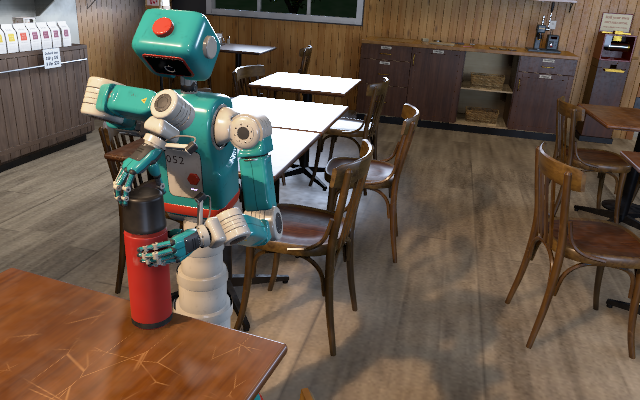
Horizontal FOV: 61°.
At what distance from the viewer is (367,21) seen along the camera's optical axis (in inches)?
248.25

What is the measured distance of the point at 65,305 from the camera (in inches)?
42.63

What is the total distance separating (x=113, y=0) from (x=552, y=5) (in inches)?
178.99

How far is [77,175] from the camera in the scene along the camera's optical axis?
155.35 inches

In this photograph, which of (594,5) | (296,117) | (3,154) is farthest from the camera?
(594,5)

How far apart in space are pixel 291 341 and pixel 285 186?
1.88 metres

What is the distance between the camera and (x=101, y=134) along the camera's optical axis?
2.22 metres

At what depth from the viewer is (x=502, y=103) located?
20.481ft

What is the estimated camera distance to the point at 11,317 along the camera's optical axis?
3.395 ft

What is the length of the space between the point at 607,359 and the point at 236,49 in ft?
15.01

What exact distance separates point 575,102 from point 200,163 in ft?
19.18

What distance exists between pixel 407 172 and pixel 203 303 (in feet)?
10.65

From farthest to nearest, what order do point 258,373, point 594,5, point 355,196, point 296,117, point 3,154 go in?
point 594,5 > point 3,154 > point 296,117 > point 355,196 > point 258,373

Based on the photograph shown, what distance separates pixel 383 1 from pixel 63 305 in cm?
581.9

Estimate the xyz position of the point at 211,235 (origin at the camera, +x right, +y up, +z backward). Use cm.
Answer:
(-20.6, -6.7, -102.1)

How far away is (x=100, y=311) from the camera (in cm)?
107.0

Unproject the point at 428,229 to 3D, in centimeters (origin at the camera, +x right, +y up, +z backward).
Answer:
(68.3, -18.6, -338.8)

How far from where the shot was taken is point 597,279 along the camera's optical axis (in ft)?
8.26

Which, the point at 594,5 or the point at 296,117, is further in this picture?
the point at 594,5

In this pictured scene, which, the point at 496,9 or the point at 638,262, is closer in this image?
the point at 638,262

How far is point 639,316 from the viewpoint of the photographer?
2566 mm

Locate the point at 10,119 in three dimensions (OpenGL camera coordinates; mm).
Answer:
(-2210, 575, -3843)

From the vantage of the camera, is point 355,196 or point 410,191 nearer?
point 355,196
